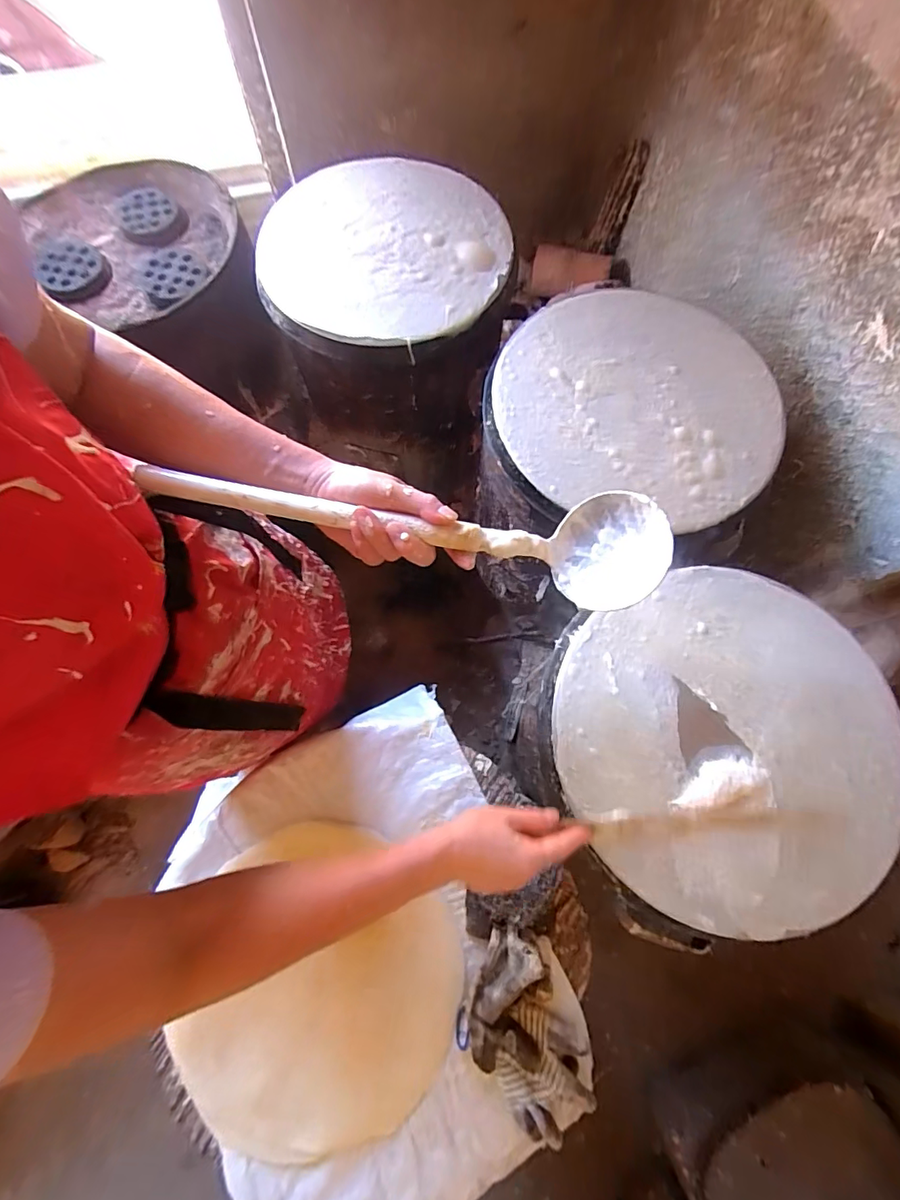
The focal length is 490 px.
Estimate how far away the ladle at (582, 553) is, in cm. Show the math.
Edge pixels: (144, 495), (669, 522)
Actual size ≈ 42.0 cm
Apparent size = √((669 - 144)² + (522 - 495)²) = 526 px
Distance from the camera = focal length · actual size / apparent size = 490 · 42.0 / 526 = 39.1 cm
